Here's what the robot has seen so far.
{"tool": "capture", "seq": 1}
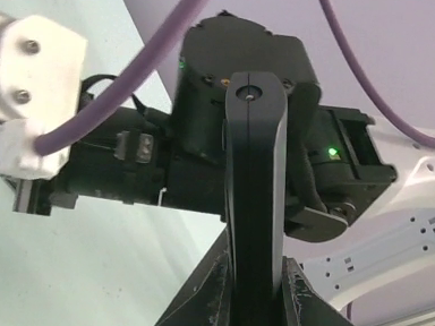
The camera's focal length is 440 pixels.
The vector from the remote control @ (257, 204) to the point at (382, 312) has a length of 0.879 m.
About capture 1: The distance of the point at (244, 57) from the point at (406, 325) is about 0.802 m.
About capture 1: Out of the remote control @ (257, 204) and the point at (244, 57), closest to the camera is the remote control @ (257, 204).
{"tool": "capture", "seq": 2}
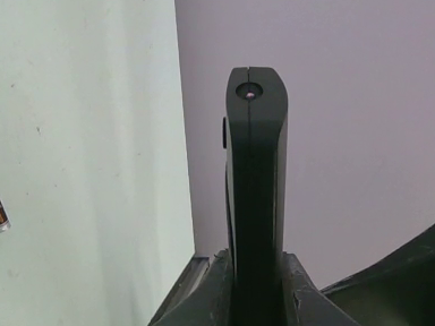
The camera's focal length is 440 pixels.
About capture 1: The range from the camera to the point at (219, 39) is 0.213 m.
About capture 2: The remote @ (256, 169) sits 0.091 m from the camera.
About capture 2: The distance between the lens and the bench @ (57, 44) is 0.312 m.
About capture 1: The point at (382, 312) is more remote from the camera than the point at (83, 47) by 0.661 m.
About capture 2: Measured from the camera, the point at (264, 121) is 0.091 m away.
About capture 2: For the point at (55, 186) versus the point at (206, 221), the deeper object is the point at (206, 221).
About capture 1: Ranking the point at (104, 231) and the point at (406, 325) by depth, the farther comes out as the point at (406, 325).
